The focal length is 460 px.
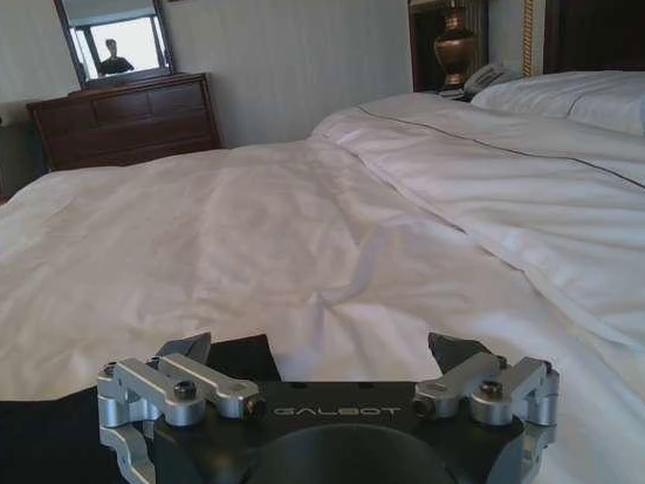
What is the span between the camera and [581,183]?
1.896 ft

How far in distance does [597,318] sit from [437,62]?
3438 mm

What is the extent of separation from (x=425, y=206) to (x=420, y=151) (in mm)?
167

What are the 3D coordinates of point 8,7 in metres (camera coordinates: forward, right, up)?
(3.010, -2.163, 1.618)

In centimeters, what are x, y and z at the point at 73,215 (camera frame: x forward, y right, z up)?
(104.8, -58.8, 6.4)

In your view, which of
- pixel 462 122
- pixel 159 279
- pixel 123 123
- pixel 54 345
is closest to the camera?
pixel 54 345

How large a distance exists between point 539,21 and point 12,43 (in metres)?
3.342

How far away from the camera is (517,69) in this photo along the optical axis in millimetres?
2197

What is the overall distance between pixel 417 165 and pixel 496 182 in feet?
0.669

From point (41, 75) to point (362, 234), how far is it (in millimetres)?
3448

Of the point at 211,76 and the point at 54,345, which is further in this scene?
the point at 211,76

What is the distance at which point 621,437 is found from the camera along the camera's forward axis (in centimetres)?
34.1

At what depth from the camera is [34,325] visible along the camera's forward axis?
60.4 cm

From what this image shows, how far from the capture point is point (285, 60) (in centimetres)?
345.5

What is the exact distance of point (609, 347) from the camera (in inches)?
15.63

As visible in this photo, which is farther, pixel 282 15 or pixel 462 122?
pixel 282 15

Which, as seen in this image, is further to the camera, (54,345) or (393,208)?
(393,208)

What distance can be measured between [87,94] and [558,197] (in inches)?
120.04

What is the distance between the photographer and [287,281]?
0.642m

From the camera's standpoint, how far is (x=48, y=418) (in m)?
0.396

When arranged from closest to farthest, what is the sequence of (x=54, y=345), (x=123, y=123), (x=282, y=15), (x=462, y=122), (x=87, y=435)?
1. (x=87, y=435)
2. (x=54, y=345)
3. (x=462, y=122)
4. (x=123, y=123)
5. (x=282, y=15)

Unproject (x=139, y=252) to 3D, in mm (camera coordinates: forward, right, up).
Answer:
(787, -320, -18)

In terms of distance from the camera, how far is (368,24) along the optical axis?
3.465m
